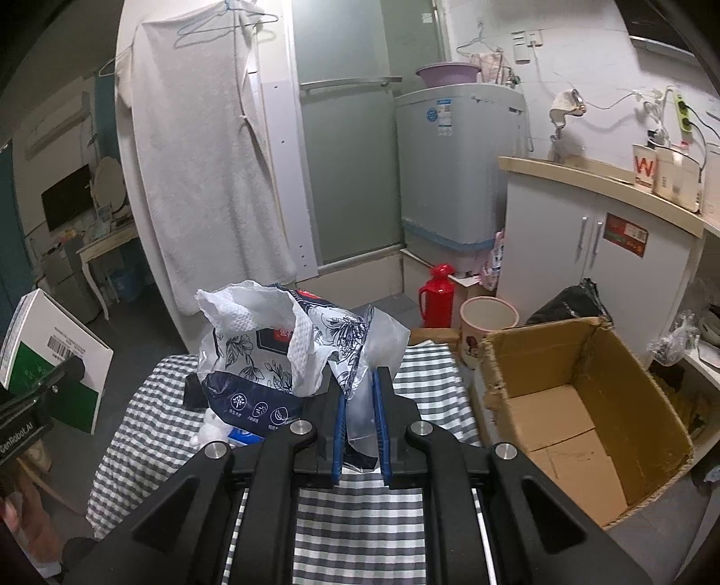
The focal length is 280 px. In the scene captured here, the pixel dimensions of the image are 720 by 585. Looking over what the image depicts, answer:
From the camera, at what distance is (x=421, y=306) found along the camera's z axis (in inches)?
44.74

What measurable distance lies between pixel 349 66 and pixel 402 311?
127.3cm

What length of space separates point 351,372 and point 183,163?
109.2 centimetres

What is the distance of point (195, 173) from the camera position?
83.4 cm

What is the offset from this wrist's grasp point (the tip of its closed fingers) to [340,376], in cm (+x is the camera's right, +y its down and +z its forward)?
(-0.8, -0.8, -2.5)

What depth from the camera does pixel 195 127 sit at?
74.7 cm

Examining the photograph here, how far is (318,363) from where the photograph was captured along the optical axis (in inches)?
4.18

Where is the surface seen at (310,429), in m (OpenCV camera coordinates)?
(-0.014, 0.037, 0.075)

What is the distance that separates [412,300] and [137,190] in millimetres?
1448

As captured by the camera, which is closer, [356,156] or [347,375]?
[347,375]

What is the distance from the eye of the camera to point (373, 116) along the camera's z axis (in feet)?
3.584

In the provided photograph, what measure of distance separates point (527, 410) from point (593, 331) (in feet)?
0.535

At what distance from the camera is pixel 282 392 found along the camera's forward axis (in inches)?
5.07

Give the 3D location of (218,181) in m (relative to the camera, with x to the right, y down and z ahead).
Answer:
(-0.537, -0.463, 0.893)

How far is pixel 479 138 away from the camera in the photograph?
0.809 metres

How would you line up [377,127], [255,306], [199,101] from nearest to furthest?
1. [255,306]
2. [199,101]
3. [377,127]

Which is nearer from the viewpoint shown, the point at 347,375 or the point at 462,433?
the point at 347,375

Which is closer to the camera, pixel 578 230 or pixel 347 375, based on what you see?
pixel 347 375

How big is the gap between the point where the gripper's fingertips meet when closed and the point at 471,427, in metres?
0.263

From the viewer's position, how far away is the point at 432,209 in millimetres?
1096

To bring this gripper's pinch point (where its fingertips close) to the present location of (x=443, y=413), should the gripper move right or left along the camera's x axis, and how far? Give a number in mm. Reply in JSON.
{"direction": "right", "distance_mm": 112}

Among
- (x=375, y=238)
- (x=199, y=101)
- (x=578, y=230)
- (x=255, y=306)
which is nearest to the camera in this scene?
(x=255, y=306)

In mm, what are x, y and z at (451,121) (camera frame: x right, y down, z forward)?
(325, -645, 800)

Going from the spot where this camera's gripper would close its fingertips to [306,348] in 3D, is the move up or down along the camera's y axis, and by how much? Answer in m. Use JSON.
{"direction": "up", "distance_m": 0.019}

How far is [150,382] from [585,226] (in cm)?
116.0

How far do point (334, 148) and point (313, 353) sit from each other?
122.1 cm

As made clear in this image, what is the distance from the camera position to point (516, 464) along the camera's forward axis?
0.056 metres
